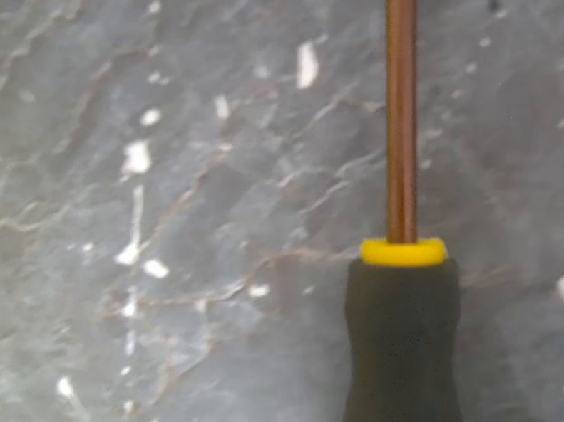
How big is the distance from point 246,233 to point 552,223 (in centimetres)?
5.8

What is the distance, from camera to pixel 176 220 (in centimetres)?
10.2

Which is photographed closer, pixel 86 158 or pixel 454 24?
pixel 454 24

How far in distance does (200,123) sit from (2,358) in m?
0.063

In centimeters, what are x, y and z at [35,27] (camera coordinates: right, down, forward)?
(-4.3, -3.2, 10.9)

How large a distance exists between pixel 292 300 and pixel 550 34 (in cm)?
6.6

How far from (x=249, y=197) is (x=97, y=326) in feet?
0.133

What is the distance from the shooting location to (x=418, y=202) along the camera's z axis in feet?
0.284

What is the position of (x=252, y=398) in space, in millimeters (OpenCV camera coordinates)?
(-5, 36, 99)

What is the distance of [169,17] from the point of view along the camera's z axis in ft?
0.329

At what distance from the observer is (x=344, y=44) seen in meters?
0.090

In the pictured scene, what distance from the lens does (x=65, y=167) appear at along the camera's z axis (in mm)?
109

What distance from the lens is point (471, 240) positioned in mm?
84

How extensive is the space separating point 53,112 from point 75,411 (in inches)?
2.24

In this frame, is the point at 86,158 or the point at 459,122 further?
the point at 86,158

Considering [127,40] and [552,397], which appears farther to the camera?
[127,40]

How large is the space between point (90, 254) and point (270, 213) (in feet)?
0.124

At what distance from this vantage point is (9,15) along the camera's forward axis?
11.1cm

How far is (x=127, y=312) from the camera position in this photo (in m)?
0.107

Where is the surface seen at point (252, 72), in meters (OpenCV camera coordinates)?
(-0.004, -0.024, 0.096)

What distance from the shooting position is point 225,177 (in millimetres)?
98
